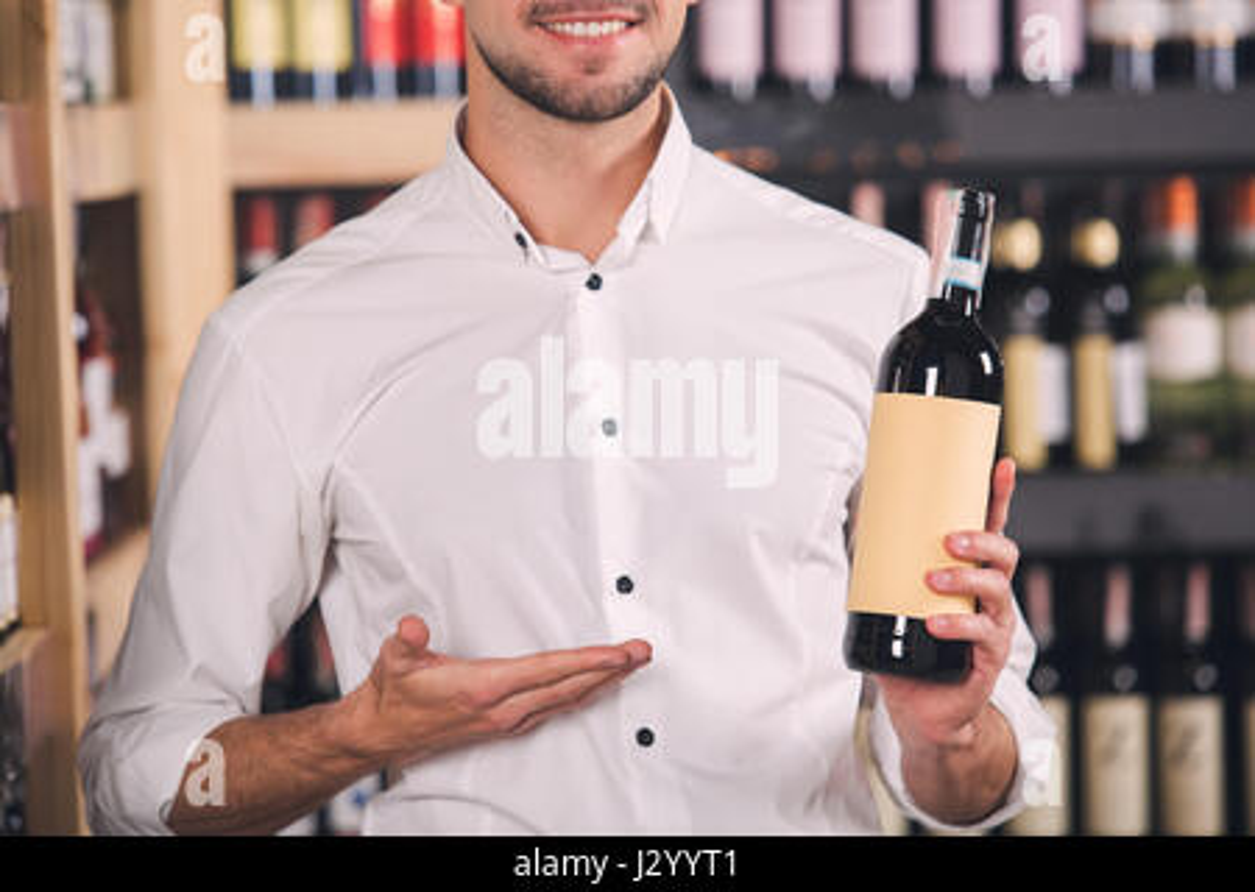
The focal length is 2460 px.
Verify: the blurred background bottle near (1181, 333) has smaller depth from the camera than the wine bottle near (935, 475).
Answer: No.
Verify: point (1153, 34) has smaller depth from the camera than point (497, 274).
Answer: No.
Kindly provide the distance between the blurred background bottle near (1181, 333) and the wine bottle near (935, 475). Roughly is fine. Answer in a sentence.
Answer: It's about 3 feet.
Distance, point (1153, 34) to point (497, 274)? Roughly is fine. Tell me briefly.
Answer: Close to 3 feet.
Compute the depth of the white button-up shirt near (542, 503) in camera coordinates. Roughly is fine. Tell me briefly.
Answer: 5 feet or so.
